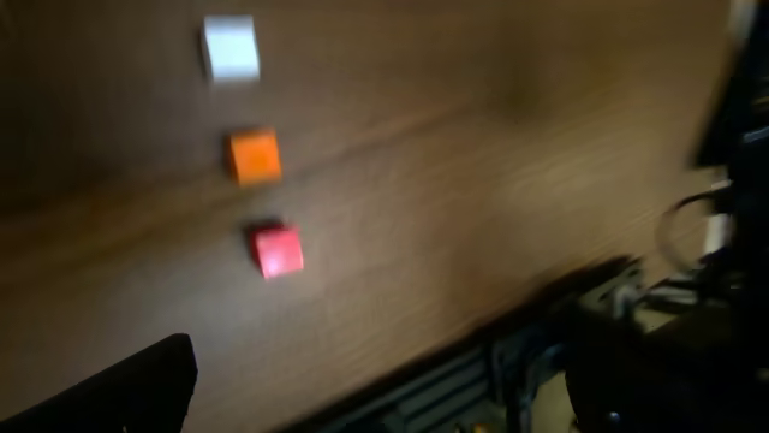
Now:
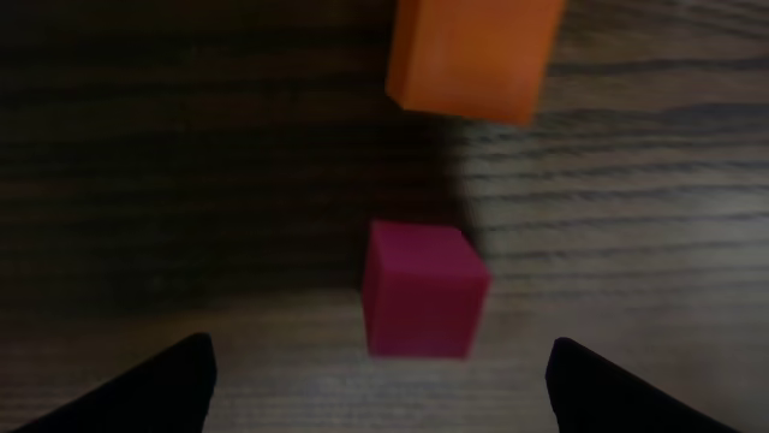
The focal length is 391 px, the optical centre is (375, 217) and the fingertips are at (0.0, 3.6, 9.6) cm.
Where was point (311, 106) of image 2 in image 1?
[208, 197]
